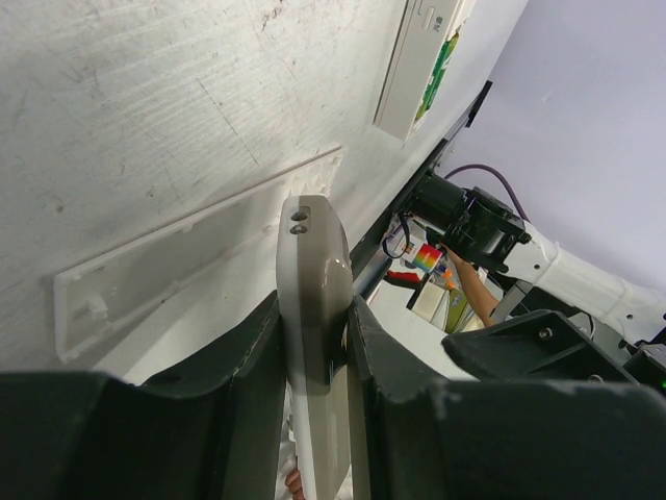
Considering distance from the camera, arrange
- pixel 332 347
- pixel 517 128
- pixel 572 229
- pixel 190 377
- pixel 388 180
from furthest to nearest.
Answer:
pixel 572 229 → pixel 517 128 → pixel 388 180 → pixel 332 347 → pixel 190 377

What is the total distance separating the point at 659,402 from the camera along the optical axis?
0.107 feet

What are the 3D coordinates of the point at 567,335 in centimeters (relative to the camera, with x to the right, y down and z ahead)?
(11.6, 4.0, 19.9)

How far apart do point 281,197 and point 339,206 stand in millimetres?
106

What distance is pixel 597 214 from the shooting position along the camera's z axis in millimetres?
753

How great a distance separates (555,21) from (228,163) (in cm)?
69.3

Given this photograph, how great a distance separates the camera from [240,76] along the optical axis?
10.5 centimetres

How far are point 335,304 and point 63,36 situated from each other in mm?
90

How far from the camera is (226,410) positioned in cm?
6.5

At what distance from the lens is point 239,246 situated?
16.0 cm

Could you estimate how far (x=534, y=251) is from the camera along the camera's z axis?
486 mm

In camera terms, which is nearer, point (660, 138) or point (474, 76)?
point (474, 76)

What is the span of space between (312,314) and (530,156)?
2.514ft

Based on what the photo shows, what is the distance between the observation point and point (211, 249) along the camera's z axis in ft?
0.460

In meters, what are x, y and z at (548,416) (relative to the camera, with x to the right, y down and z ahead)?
(0.017, 0.013, 0.032)

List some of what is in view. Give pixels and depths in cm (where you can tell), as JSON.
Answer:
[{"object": "remote", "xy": [312, 260], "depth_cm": 11.8}, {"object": "thin clear strip", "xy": [198, 250]}]

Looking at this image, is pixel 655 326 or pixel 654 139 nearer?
pixel 655 326

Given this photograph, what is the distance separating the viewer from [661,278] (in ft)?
2.516
